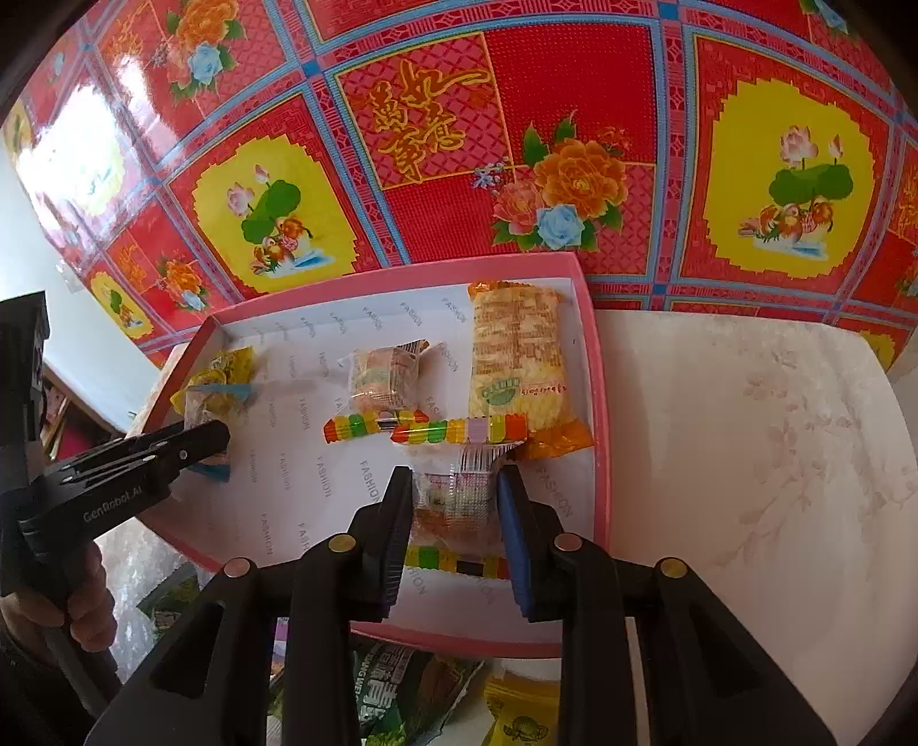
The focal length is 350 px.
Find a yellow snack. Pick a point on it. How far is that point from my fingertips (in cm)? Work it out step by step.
Where the fingertips would meet: at (460, 483), depth: about 12.9 cm
Yellow snack: at (517, 361), depth: about 14.3 cm
Ahead = object depth - fingertip depth = 14.3 - 12.9 = 1.4 cm
Right of the fingertips: about 2.3 cm
Down from the fingertips: about -4.6 cm
Straight-line distance = sqrt(ahead^2 + right^2 + down^2) = sqrt(1.4^2 + 2.3^2 + (-4.6)^2) = 5.3 cm
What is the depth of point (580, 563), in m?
0.069
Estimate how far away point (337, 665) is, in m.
0.043
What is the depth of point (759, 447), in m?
0.111
